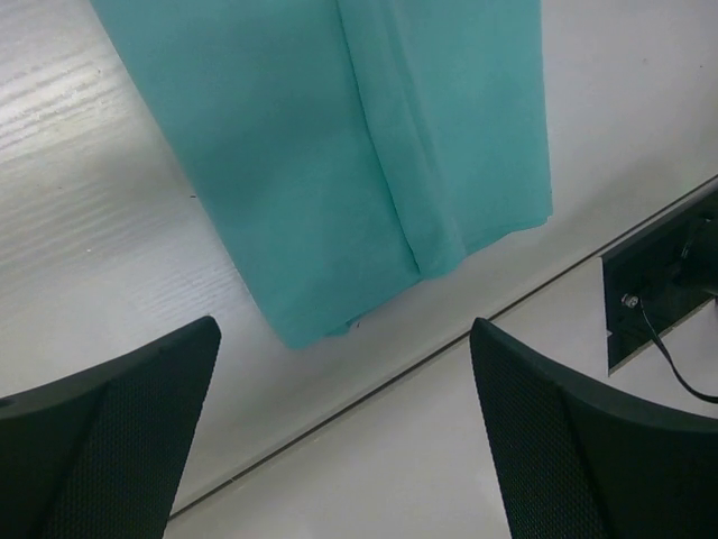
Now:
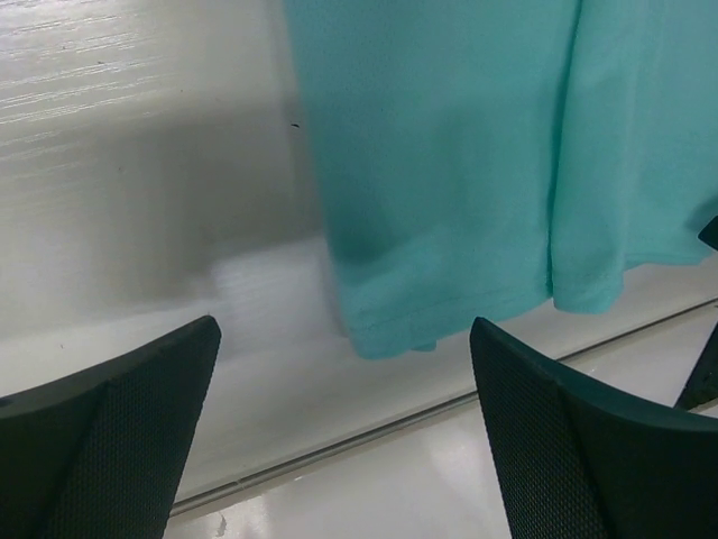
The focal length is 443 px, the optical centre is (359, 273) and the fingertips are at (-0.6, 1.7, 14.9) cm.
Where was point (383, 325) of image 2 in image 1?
[297, 320]
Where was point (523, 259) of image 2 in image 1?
[390, 251]
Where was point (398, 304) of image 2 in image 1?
[305, 302]
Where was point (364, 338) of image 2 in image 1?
[286, 333]
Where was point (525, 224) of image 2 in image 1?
[382, 225]
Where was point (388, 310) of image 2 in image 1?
[298, 307]
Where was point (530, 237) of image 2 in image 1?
[389, 234]
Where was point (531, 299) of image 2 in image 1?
[406, 278]
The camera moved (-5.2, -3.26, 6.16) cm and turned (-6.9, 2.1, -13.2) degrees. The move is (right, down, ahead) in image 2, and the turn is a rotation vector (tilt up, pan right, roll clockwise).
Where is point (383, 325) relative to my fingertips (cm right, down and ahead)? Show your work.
In image 1: (297, 320)
Lens distortion: small
Corrected for the turn = (297, 320) rotated by (6.9, -2.1, 13.2) degrees = (278, 250)
Shift in x = 278 - 383 = -105 px
Pixels from centre = 278 - 359 = -81 px
Depth = (focal length × move right - pixels from centre × move ahead) / shift = (443 × (-5.2) - (-81) × 6.16) / (-105) = (-2303.6 - (-498.96)) / (-105) = -1804.64 / (-105) = 17.2 cm
Right of the camera = (x - centre x) × depth / focal length = (383 - 359) × 17.2 / 443 = 0.9 cm
Down from the camera = (y - centre y) × depth / focal length = (325 - 273) × 17.2 / 443 = 2.0 cm
Offset = (right, down, depth) - fingertips = (0.9, 2.0, 17.2) - (-0.6, 1.7, 14.9) = (1.5, 0.3, 2.3) cm
Between the fingers? no
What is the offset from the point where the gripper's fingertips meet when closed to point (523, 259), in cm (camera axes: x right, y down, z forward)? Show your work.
In image 1: (390, 251)
Lens distortion: small
Corrected for the turn = (390, 251) rotated by (6.9, -2.1, 13.2) degrees = (385, 203)
Shift in x = 385 - 523 = -138 px
Pixels from centre = 385 - 359 = 26 px
Depth = (focal length × move right - pixels from centre × move ahead) / shift = (443 × (-5.2) - 26 × 6.16) / (-138) = (-2303.6 - 160.16) / (-138) = -2463.76 / (-138) = 17.9 cm
Right of the camera = (x - centre x) × depth / focal length = (523 - 359) × 17.9 / 443 = 6.6 cm
Down from the camera = (y - centre y) × depth / focal length = (259 - 273) × 17.9 / 443 = -0.6 cm
Offset = (right, down, depth) - fingertips = (6.6, -0.6, 17.9) - (-0.6, 1.7, 14.9) = (7.2, -2.3, 3.0) cm
Between the fingers? no
